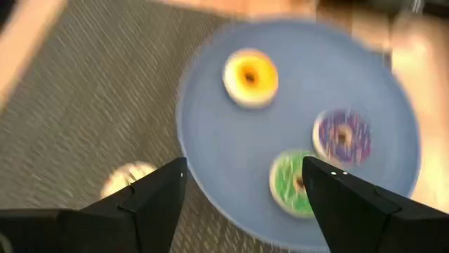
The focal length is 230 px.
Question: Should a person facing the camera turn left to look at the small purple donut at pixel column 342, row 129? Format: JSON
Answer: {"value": "yes"}

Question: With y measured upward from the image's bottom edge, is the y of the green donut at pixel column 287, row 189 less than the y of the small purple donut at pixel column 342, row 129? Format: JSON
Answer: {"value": "yes"}

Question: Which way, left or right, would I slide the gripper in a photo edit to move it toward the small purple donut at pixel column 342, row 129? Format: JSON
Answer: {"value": "right"}

